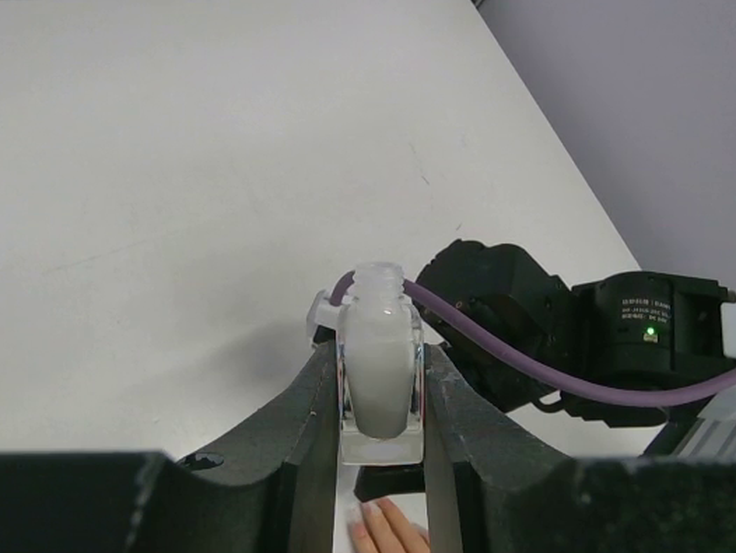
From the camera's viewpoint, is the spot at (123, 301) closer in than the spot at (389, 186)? Yep
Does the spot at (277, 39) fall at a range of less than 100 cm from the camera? Yep
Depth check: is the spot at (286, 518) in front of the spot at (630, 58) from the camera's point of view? Yep
